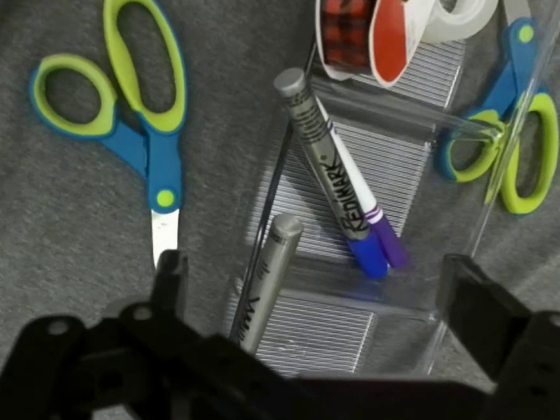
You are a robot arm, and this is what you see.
point (x=203, y=114) camera distance (millimetres): 275
closest between point (x=278, y=380) and the slimmer purple-capped marker seen at (x=364, y=198): point (x=278, y=380)
point (x=191, y=184) distance to camera (millimetres): 282
depth diff point (x=428, y=350) - the blue-capped marker seen at (x=332, y=172) (millimetres): 115
distance from camera to point (x=193, y=152) (millimetres): 278
Distance (the slimmer purple-capped marker seen at (x=364, y=198), point (x=193, y=152)) (millimetres): 105
point (x=144, y=20) depth value (millimetres): 252
